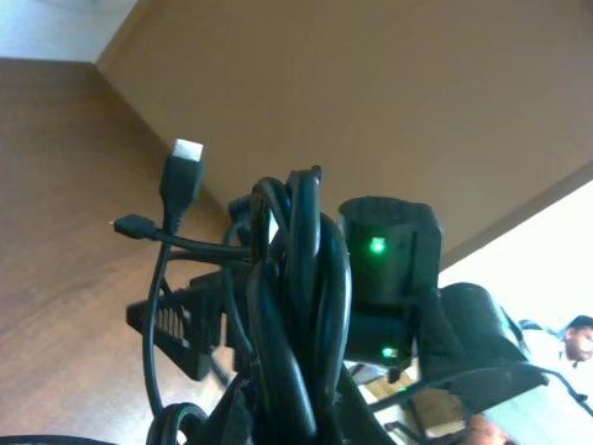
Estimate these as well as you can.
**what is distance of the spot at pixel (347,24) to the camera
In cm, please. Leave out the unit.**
77.9

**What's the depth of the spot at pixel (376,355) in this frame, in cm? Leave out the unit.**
28.5

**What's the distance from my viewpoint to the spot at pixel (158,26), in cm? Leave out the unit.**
86.9

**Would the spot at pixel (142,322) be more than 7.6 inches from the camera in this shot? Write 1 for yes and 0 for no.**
1

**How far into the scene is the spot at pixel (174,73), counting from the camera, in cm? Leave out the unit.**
89.1

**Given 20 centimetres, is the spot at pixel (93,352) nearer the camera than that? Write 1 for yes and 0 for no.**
0

